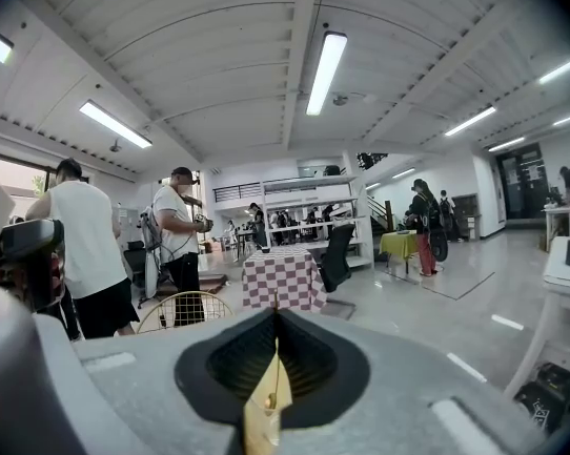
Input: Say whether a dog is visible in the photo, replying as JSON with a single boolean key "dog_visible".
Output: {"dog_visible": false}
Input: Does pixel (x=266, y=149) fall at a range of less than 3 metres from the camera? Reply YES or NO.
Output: NO
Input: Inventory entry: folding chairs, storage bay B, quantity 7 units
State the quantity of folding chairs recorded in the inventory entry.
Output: 7 units
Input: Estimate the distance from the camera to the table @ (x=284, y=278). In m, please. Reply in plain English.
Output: Somewhere near 1.41 metres.
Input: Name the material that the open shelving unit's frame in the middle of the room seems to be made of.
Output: White-painted metal
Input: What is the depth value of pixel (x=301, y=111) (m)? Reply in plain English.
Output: 2.49 metres.
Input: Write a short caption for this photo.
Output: People working in a bright indoor space
